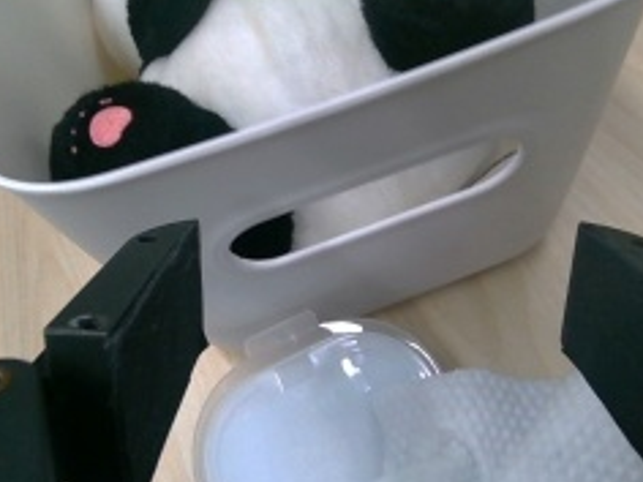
Tell me whether the point at [241, 341] is closer to the camera than the white wipe near [513, 431]. Write 1 for yes and 0 for no. -> 0
Of the point at [55, 341] and the point at [113, 178], which has the smaller depth? Reply in plain English. -> In the comparison between the point at [55, 341] and the point at [113, 178], the closer to the camera is the point at [55, 341].
How far away does the point at [115, 34] sit from the point where this was shot? Reply in plain English. -> Looking through the camera, the point at [115, 34] is about 0.253 m away.
For this image, determine the depth of the point at [486, 93]. Reply in plain English. -> Seen from the camera, the point at [486, 93] lies at a depth of 0.133 m.
